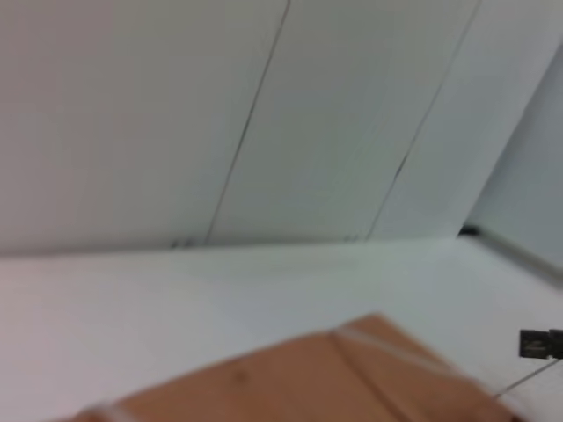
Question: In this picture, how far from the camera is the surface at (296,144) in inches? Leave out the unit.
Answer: 33.9

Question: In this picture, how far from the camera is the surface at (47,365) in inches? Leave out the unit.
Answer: 20.6

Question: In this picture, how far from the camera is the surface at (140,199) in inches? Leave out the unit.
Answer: 29.2

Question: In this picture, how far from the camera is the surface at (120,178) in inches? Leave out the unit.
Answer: 27.8

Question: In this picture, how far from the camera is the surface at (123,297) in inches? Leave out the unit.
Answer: 26.2

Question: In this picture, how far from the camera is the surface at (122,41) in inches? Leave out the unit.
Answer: 24.3

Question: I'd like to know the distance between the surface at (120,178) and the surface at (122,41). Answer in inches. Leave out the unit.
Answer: 7.0

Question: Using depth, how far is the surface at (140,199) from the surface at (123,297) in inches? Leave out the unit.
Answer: 5.7

